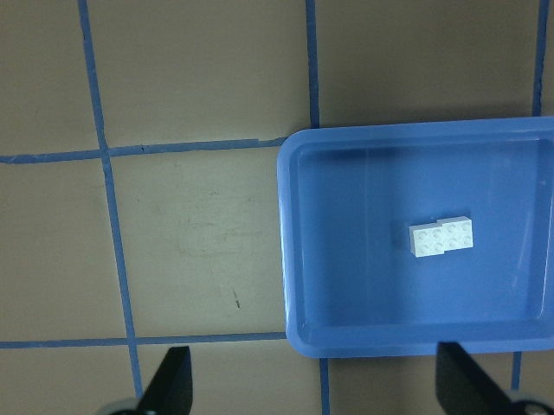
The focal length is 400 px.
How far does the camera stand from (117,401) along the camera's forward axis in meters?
0.528

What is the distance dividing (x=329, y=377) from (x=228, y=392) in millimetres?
131

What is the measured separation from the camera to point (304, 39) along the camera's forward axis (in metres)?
0.427

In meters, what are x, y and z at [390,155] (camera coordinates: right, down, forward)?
(0.125, -0.060, 0.449)

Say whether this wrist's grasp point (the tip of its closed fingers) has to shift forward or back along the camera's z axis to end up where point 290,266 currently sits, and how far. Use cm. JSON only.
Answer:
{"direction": "forward", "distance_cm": 29.9}

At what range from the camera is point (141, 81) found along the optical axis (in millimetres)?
441

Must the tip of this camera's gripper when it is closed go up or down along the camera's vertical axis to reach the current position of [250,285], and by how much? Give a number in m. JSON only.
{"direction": "down", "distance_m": 0.036}

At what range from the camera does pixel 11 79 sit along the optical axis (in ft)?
1.458

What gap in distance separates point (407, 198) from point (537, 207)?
0.149 metres

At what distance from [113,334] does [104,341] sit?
0.055ft

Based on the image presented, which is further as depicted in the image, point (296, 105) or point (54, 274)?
point (54, 274)

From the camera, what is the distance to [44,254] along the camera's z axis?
0.488m

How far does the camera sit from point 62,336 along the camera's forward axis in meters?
0.511

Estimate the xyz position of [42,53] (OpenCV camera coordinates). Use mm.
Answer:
(-259, -171, 438)

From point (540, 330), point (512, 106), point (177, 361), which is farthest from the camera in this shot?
point (540, 330)

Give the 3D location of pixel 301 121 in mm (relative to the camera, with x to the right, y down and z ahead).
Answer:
(25, -97, 445)

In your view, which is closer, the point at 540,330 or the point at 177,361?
the point at 177,361

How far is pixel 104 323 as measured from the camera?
1.659ft

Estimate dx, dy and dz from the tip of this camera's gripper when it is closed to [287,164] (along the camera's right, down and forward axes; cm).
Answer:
(-0.3, -10.5, 26.7)

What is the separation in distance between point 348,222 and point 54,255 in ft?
1.172

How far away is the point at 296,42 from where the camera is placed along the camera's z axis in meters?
0.428

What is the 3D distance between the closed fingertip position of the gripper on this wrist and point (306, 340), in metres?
0.329

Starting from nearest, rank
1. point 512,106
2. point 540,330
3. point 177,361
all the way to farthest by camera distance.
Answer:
point 177,361
point 512,106
point 540,330

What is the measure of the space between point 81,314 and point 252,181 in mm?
275

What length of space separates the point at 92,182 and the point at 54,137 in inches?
2.55

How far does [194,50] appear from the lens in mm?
433
